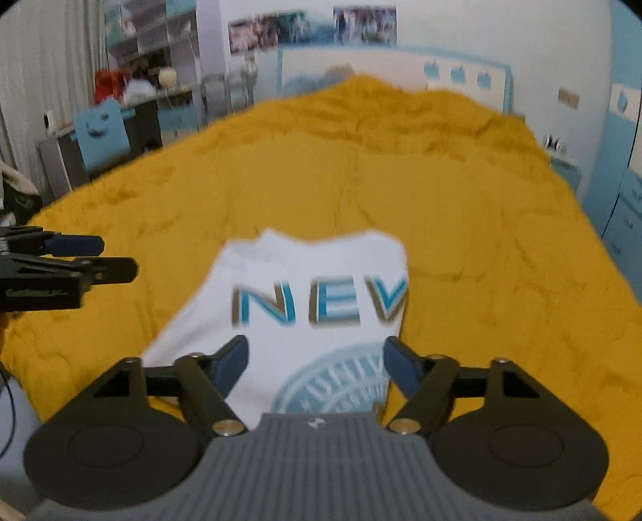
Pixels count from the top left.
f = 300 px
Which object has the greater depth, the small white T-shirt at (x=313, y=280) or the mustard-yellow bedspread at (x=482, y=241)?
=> mustard-yellow bedspread
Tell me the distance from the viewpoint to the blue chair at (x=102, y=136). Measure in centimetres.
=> 146.2
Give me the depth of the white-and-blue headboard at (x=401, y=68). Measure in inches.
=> 59.5
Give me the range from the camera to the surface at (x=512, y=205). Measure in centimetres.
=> 58.8
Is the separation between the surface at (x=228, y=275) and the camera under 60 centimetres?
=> Yes.
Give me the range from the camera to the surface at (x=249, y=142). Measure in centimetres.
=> 101.8
